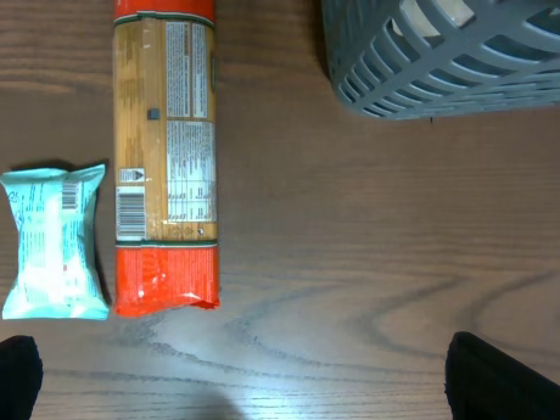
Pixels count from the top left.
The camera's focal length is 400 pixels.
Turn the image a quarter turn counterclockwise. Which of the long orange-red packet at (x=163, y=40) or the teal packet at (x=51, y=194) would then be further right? The teal packet.
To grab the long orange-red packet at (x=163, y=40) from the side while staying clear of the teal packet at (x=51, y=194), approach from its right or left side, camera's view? Right.
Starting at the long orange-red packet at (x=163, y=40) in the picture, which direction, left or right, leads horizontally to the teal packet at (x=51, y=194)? Left.
